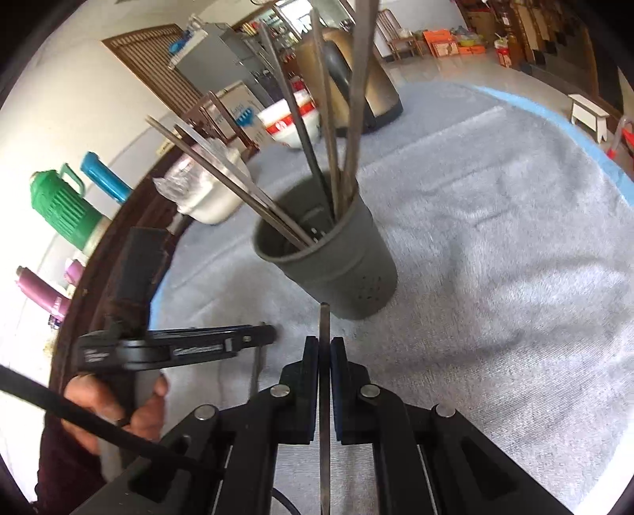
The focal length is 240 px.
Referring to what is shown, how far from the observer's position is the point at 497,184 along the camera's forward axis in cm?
19.0

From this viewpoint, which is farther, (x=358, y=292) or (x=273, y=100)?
(x=273, y=100)

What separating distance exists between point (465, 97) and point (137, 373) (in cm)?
58.0

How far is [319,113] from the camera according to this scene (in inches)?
15.37

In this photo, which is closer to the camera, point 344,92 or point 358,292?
point 358,292

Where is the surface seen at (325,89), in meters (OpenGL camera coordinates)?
(0.003, 0.120, -0.119)

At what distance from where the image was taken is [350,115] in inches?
3.95

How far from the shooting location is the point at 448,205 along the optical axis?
211 millimetres

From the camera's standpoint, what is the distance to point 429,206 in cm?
22.2

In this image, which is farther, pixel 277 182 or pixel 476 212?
pixel 277 182

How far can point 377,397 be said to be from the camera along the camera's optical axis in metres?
0.075

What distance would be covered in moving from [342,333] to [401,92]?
1.749 feet

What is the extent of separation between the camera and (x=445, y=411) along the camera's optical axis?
0.064 m

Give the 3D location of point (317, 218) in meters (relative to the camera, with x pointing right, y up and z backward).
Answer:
(-0.003, 0.049, -0.191)

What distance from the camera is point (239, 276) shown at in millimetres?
330

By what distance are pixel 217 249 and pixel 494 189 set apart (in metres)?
0.426

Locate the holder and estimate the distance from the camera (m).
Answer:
(337, 273), 0.149 m

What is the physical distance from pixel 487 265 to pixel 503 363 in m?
0.079
